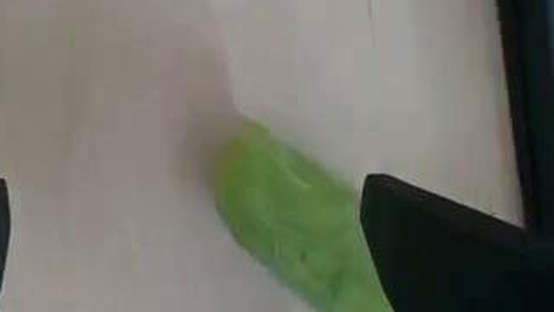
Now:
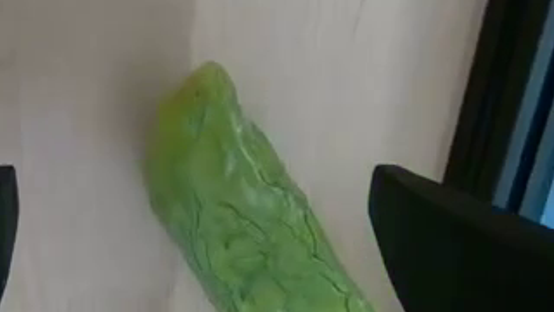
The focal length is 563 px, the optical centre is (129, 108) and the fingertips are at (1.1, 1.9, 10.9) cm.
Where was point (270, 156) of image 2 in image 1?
[322, 178]
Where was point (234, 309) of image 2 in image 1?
[330, 308]
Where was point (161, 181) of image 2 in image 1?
[236, 218]
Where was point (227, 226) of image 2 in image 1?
[299, 242]
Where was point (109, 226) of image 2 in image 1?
[209, 262]
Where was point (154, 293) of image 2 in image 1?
[266, 309]
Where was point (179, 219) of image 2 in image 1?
[260, 245]
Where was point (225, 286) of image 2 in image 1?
[316, 291]
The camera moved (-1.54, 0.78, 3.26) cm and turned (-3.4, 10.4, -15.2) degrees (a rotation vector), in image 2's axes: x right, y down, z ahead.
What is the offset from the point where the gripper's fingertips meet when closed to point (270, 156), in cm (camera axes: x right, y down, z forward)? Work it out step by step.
In image 1: (322, 178)
Lens distortion: small
Corrected for the turn = (322, 178) rotated by (3.4, -10.4, 15.2) degrees = (194, 175)
Disparity in x = 194 - 270 = -76 px
Pixels from centre = 194 - 129 = 65 px
Depth = (focal length × move right - pixels from centre × move ahead) / disparity = (563 × (-1.54) - 65 × 3.26) / (-76) = (-867.02 - 211.9) / (-76) = -1078.92 / (-76) = 14.2 cm
Right of the camera = (x - centre x) × depth / focal length = (270 - 129) × 14.2 / 563 = 3.6 cm
Down from the camera = (y - centre y) × depth / focal length = (156 - 108) × 14.2 / 563 = 1.2 cm
From the fingertips = (right, down, depth) - fingertips = (3.6, 1.2, 14.2) - (1.1, 1.9, 10.9) = (2.5, -0.7, 3.3) cm
Is that point where the fingertips would close? no
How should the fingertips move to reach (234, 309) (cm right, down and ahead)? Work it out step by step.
In image 1: (330, 308)
Lens distortion: small
Corrected for the turn = (330, 308) rotated by (3.4, -10.4, 15.2) degrees = (168, 294)
Disparity in x = 168 - 234 = -66 px
Pixels from centre = 168 - 129 = 39 px
Depth = (focal length × move right - pixels from centre × move ahead) / disparity = (563 × (-1.54) - 39 × 3.26) / (-66) = (-867.02 - 127.14) / (-66) = -994.16 / (-66) = 15.1 cm
Right of the camera = (x - centre x) × depth / focal length = (234 - 129) × 15.1 / 563 = 2.8 cm
Down from the camera = (y - centre y) × depth / focal length = (309 - 108) × 15.1 / 563 = 5.4 cm
From the fingertips = (right, down, depth) - fingertips = (2.8, 5.4, 15.1) - (1.1, 1.9, 10.9) = (1.7, 3.5, 4.2) cm
Is that point where the fingertips would close? no
